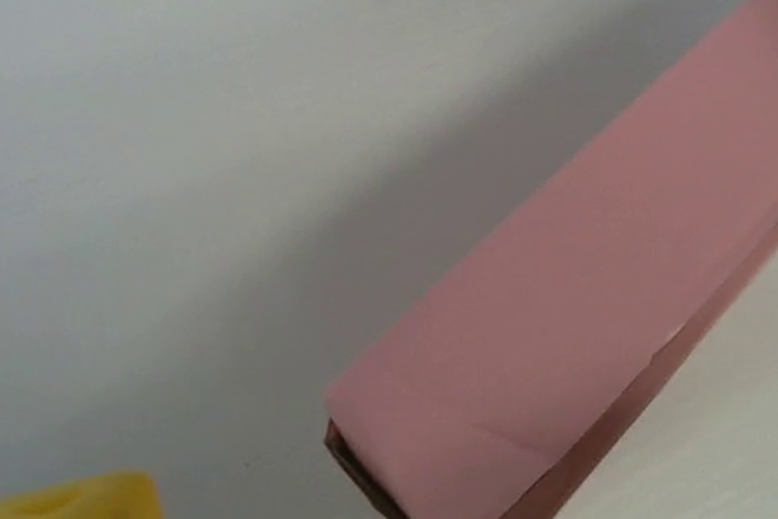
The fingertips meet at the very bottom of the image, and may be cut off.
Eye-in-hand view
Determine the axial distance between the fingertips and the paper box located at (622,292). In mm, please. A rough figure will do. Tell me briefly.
62 mm along the approach axis.
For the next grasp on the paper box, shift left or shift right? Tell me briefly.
That's right.
